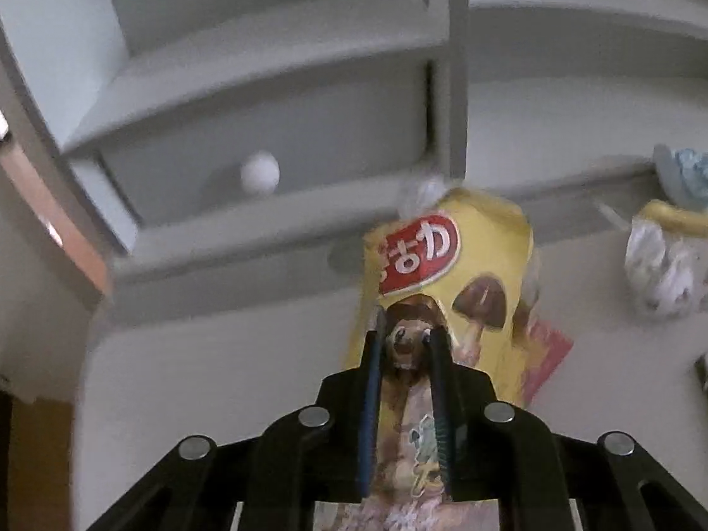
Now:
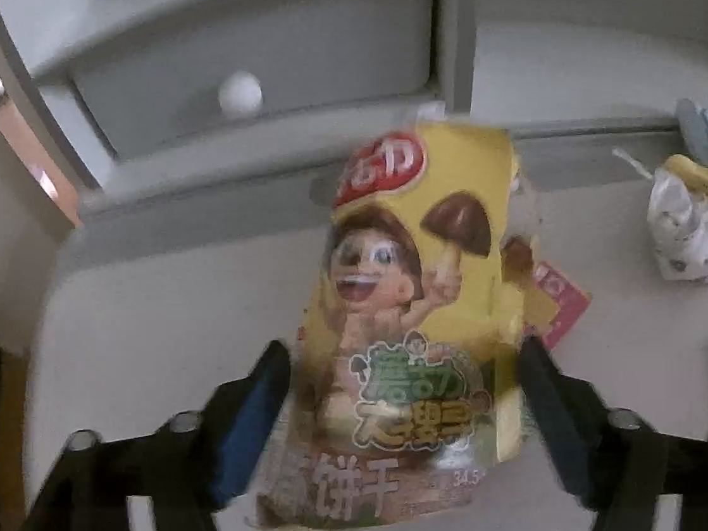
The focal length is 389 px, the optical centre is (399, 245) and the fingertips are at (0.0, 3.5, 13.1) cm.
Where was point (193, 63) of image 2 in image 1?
[214, 144]
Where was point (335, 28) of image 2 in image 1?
[343, 111]
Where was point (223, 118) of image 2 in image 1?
[244, 193]
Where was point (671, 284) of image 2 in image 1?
[648, 320]
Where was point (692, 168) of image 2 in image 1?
[667, 211]
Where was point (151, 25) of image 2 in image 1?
[175, 111]
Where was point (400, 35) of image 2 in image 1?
[400, 114]
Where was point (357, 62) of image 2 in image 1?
[363, 140]
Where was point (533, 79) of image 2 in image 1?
[521, 140]
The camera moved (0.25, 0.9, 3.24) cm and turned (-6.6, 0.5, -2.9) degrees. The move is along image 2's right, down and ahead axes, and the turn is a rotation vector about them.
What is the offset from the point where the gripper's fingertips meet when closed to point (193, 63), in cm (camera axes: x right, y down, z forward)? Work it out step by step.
Match in image 1: (214, 144)
Lens distortion: too large to triangulate
Depth ≈ 19.4 cm
Right of the camera ≈ -12.6 cm
Down from the camera ≈ -11.1 cm
Offset = (right, down, depth) - fingertips = (-12.6, -11.1, 19.4) - (0.0, 3.5, 13.1) = (-12.6, -14.6, 6.3) cm
Is that point where the fingertips would close? no
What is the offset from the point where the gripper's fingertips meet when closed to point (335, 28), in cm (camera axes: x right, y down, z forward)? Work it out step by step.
Match in image 1: (343, 111)
Lens distortion: too large to triangulate
Depth ≈ 19.7 cm
Right of the camera ≈ -3.7 cm
Down from the camera ≈ -12.5 cm
Offset = (right, down, depth) - fingertips = (-3.7, -12.5, 19.7) - (0.0, 3.5, 13.1) = (-3.7, -16.0, 6.6) cm
Is that point where the fingertips would close? no
